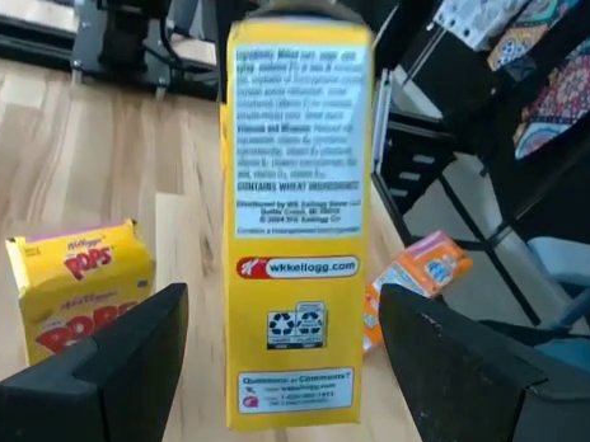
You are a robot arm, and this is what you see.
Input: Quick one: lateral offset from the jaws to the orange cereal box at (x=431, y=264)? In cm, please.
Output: About 13.0 centimetres right, I think.
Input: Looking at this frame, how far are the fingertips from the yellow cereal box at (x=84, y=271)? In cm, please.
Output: roughly 14.8 centimetres
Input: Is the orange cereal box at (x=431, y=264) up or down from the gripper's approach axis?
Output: Move down.
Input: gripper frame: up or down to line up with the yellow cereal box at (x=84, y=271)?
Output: You'd move down.
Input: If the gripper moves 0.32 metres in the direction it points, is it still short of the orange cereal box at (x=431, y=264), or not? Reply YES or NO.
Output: NO
